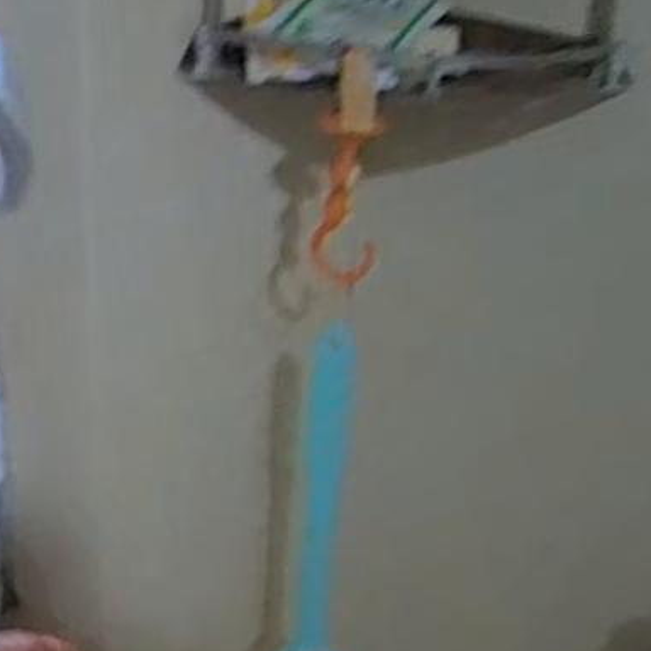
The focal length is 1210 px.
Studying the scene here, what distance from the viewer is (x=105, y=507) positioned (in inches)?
36.30

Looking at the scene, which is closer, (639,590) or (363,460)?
(639,590)

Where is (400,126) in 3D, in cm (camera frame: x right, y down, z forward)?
(6.4, -16.7, 103.8)

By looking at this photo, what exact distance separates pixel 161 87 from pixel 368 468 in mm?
489

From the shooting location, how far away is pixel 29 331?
2.958 feet

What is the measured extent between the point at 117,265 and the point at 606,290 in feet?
1.197

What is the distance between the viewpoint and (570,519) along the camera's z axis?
3.435 feet

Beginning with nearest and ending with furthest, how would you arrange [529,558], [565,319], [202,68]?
[202,68]
[565,319]
[529,558]

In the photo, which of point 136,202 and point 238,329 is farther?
point 238,329

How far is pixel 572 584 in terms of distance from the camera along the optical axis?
107.6 centimetres

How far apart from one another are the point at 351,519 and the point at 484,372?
25.1 cm

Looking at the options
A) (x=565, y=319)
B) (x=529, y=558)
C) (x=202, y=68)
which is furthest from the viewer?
(x=529, y=558)

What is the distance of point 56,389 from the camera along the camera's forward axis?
35.74 inches

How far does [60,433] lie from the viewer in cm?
91.7

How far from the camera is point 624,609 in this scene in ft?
3.395

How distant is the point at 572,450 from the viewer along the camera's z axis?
1013mm

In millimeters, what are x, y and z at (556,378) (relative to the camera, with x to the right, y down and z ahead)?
(191, 44, 993)

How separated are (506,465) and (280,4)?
44.9cm

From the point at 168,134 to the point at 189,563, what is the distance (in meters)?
0.378

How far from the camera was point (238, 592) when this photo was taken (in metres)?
1.090

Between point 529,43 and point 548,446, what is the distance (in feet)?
1.095

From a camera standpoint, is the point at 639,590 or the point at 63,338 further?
the point at 639,590

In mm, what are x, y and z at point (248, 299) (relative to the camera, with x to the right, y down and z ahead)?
(-64, -21, 1014)
